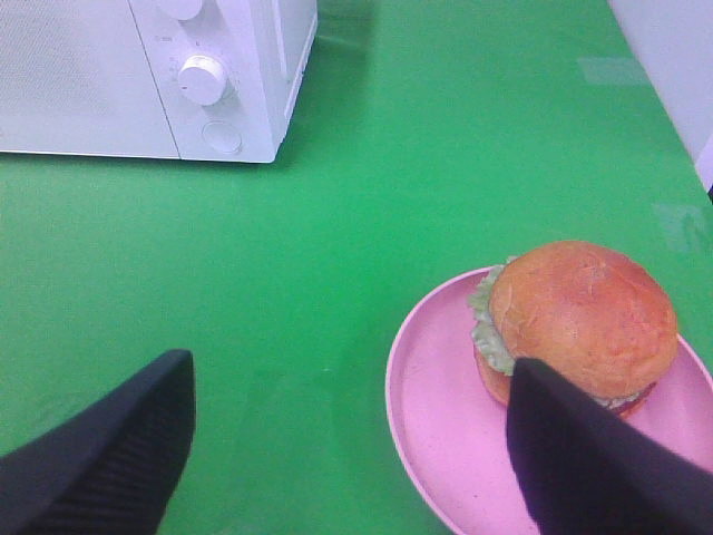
Is the target, the pink plate at pixel <440, 424>, left or right of where the fingers are?
right

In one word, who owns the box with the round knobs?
Unknown

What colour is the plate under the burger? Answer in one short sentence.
The plate is pink.

How far does the arm still need to advance before the fingertips are even with the pink plate at pixel <440, 424>, in centimeters?
approx. 19.6cm

my fingertips and the burger at pixel <574, 323>: how far apart, in centimeters?
approx. 21.6cm

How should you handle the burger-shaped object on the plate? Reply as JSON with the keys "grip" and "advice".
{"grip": "gentle", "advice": "Close the fingers slowly around its sides and avoid squeezing, so the layers stay together."}

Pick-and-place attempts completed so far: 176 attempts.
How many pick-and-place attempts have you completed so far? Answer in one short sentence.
I have completed 176 attempts so far.

